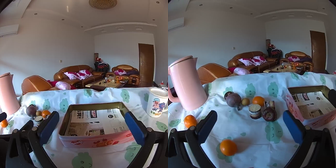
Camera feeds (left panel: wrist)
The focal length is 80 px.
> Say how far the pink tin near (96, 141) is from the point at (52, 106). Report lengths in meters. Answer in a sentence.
I get 0.3m.
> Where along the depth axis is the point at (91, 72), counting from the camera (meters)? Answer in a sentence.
The depth is 3.7m.
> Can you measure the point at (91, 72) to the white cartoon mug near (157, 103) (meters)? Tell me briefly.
~3.6m
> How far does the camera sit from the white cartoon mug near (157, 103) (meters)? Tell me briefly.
Maybe 0.2m.
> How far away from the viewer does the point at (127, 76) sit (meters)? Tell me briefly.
3.0m from the camera.
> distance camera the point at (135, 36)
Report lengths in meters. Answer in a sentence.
The point at (135, 36) sits about 3.1m away.
